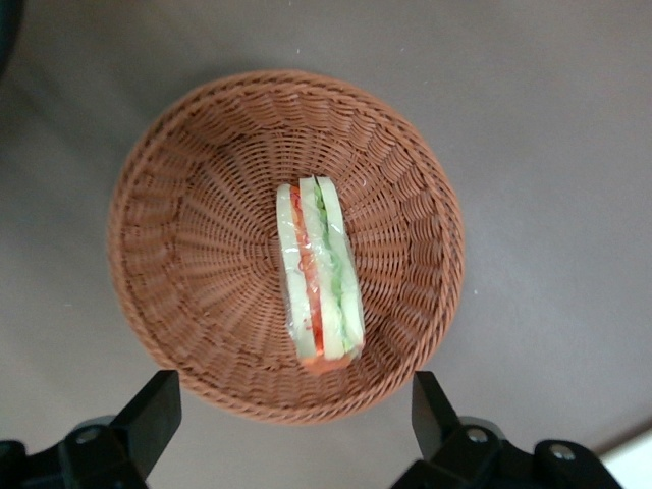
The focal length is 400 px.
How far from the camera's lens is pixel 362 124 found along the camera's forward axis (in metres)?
0.305

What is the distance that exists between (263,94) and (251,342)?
22.4cm

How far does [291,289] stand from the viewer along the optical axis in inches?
10.64

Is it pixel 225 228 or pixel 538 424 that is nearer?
pixel 225 228

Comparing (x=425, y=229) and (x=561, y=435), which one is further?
(x=561, y=435)

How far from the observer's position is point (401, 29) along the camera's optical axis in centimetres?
32.6

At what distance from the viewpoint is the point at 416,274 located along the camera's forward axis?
1.124ft

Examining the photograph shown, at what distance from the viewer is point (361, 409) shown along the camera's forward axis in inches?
13.31

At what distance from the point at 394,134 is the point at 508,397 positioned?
0.278 metres

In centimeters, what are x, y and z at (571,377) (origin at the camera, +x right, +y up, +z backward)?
(23.1, -12.2, -37.5)

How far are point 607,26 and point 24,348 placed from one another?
623 mm

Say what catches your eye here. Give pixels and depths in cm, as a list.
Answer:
- sandwich [321,273]: 27.4 cm
- basket [195,204]: 35.8 cm

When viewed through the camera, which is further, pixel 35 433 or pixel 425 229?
pixel 35 433

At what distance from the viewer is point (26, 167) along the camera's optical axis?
37.7 cm

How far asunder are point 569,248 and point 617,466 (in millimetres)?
228

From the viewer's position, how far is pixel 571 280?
35.6 cm

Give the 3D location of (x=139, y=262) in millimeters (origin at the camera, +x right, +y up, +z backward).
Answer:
(-167, -11, -346)

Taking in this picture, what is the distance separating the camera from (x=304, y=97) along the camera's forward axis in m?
0.299
